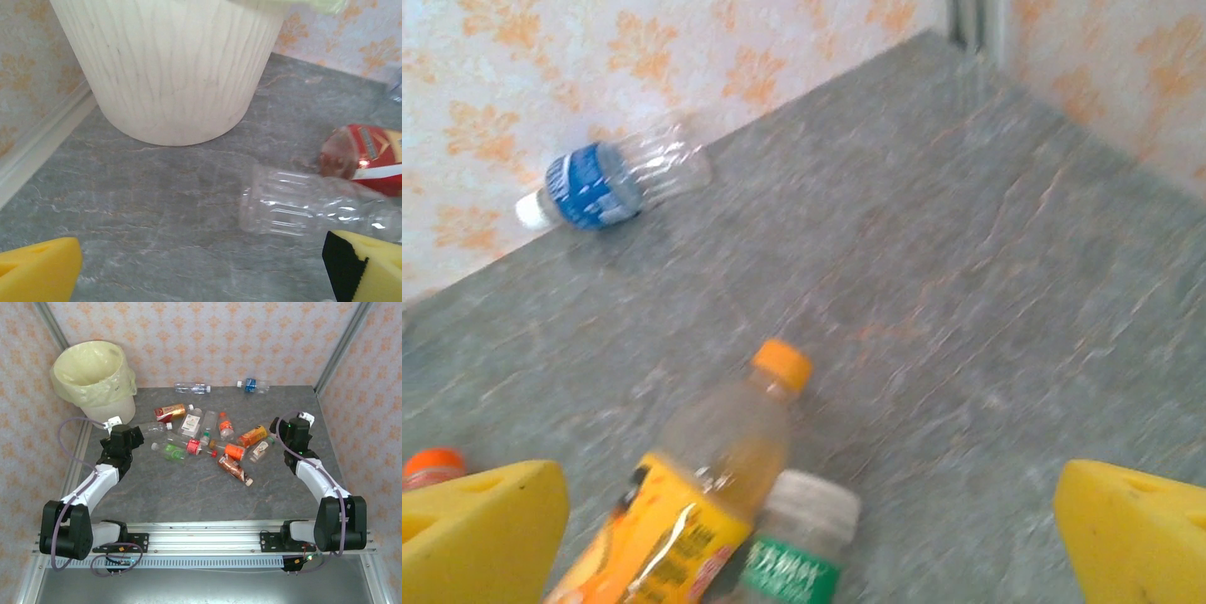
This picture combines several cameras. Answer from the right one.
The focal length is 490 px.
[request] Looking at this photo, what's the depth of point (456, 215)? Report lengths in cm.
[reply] Close to 42cm.
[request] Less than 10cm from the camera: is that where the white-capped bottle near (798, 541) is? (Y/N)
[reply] N.
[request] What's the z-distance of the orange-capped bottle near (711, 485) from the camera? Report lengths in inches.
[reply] Roughly 9in from the viewpoint.
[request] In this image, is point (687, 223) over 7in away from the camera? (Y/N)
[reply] Y.
